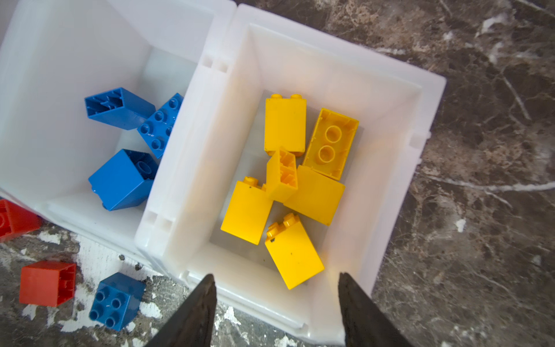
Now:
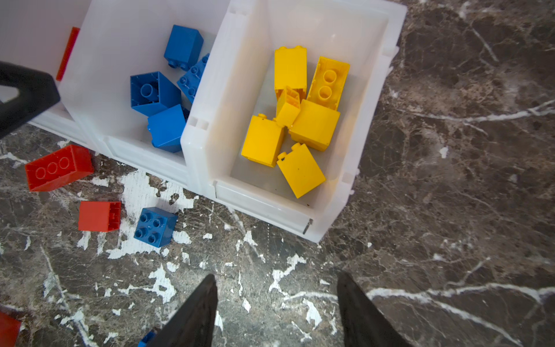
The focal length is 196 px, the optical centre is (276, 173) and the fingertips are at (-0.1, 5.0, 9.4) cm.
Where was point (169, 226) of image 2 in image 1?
[136, 296]
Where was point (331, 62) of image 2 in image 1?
[336, 116]
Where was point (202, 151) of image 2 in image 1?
[163, 256]
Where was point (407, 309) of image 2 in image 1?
out of view
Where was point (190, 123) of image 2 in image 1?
[147, 219]
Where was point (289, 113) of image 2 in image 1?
[283, 191]
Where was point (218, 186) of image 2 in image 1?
[190, 277]
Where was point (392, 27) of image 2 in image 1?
[426, 105]
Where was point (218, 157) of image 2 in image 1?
[189, 237]
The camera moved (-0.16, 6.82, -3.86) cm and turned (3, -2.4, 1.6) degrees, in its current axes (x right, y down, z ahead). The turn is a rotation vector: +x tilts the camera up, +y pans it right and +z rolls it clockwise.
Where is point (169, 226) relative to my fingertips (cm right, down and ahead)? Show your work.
Match in image 1: (136, 296)
Lens distortion: small
Without the rotation = (136, 296) rotated by (-3, 2.4, -1.6) degrees = (147, 311)
Parallax in y = 311 - 226 = 85 px
Pixels from centre = 311 - 173 = 138 px
Depth = (focal length × move down - pixels from centre × move ahead) / parallax = (196 × 6.82 - 138 × (-3.86)) / 85 = (1336.72 - (-532.68)) / 85 = 1869.4 / 85 = 22.0 cm
Right of the camera ≈ -12.0 cm
Down from the camera ≈ 5.6 cm
From the fingertips = (right, down, depth) - fingertips = (-12.0, 5.6, 22.0) - (-0.1, 5.0, 9.4) = (-11.9, 0.6, 12.6) cm
If I closed now, would that point be between the fingertips? no
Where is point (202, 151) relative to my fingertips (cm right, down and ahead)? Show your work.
Match in image 1: (163, 256)
Lens distortion: small
Without the rotation = (163, 256) rotated by (-3, 2.4, -1.6) degrees = (174, 269)
Parallax in y = 269 - 151 = 118 px
Pixels from centre = 269 - 173 = 96 px
Depth = (focal length × move down - pixels from centre × move ahead) / parallax = (196 × 6.82 - 96 × (-3.86)) / 118 = (1336.72 - (-370.56)) / 118 = 1707.28 / 118 = 14.5 cm
Right of the camera = (x - centre x) × depth / focal length = (202 - 276) × 14.5 / 196 = -5.5 cm
Down from the camera = (y - centre y) × depth / focal length = (151 - 173) × 14.5 / 196 = -1.6 cm
From the fingertips = (right, down, depth) - fingertips = (-5.5, -1.6, 14.5) - (-0.1, 5.0, 9.4) = (-5.4, -6.6, 5.1) cm
If I closed now, would that point be between the fingertips? no
